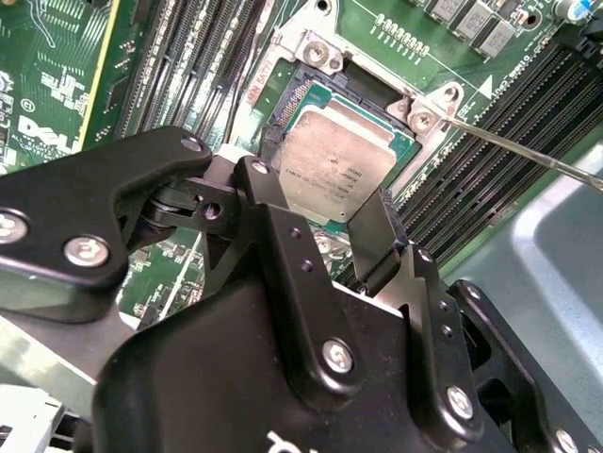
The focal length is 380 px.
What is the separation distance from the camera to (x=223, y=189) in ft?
0.355

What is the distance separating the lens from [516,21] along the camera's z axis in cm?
12.3

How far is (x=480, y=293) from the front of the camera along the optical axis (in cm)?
12.5

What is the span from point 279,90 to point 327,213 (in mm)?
55

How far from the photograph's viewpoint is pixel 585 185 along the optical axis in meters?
0.150

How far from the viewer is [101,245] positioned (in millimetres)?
64

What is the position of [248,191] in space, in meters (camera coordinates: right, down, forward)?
(-0.014, -0.009, 0.104)

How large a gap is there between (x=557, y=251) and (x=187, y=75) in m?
0.158

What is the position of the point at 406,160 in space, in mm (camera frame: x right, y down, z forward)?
(44, -26, 153)

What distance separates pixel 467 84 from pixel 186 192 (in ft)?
0.350

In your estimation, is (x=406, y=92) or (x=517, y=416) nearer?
(x=517, y=416)

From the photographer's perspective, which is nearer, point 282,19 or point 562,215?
point 282,19

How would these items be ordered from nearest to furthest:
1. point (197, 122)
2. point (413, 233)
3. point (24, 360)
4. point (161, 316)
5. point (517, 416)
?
point (24, 360)
point (517, 416)
point (197, 122)
point (413, 233)
point (161, 316)

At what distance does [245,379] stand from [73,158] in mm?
57

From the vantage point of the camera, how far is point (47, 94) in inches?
5.62

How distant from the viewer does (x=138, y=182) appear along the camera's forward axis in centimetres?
8.3

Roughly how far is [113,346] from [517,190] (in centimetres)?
16.0

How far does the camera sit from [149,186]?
88 mm

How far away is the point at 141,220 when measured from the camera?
10.2 centimetres

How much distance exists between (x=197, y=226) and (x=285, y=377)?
0.058 metres

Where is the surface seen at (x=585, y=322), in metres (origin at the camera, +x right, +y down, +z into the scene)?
(0.098, 0.033, 0.126)

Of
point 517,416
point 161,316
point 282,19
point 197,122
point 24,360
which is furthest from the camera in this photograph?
point 161,316

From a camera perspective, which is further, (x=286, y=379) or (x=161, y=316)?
(x=161, y=316)
